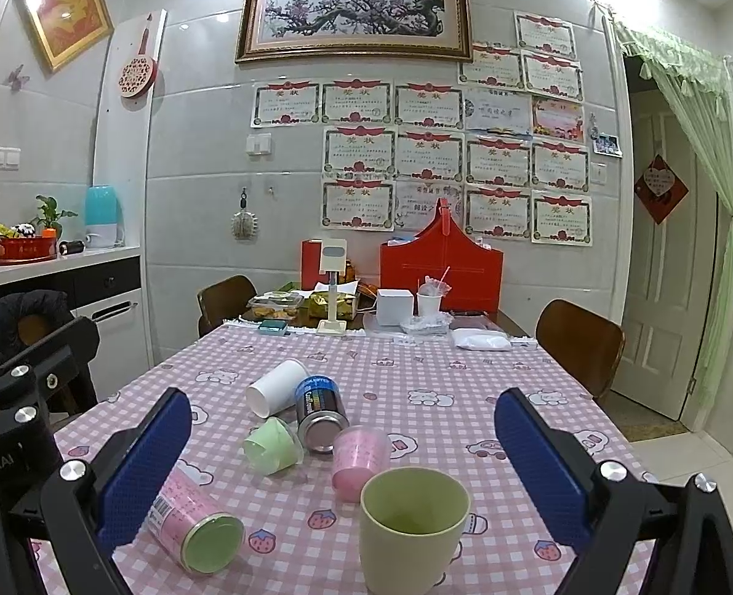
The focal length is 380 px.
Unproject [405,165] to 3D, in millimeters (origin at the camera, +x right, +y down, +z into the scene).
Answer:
(152, -494, 1365)

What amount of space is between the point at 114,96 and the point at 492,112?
1.712 m

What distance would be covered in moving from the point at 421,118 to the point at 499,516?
1.341 metres

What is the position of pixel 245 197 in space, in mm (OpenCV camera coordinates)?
(-480, -401, 1435)

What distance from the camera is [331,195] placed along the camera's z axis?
1409mm

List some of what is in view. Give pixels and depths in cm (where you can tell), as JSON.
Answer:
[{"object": "pale green cup", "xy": [412, 533]}, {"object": "dark can", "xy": [319, 413], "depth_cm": 44.2}, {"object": "small green cup", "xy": [272, 447], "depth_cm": 39.0}, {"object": "red bag", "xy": [474, 279], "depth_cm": 122.5}, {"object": "canister", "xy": [196, 523], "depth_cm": 23.4}, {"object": "pink checked tablecloth", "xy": [466, 375], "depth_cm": 72.2}]

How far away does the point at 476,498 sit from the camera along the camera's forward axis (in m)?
0.373

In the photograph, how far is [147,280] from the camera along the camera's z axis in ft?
5.063

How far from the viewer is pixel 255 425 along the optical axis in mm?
509

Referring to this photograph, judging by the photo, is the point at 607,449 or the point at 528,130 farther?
the point at 528,130

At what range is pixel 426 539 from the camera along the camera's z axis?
20.6 cm

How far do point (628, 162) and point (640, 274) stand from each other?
986 mm

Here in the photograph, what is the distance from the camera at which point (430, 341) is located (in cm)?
91.9

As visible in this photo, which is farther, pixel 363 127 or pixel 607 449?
pixel 363 127

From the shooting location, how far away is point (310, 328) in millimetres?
1003

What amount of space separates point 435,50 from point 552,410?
132.6 centimetres

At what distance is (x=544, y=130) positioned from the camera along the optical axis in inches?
50.67

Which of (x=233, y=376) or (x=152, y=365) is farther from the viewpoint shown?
(x=152, y=365)
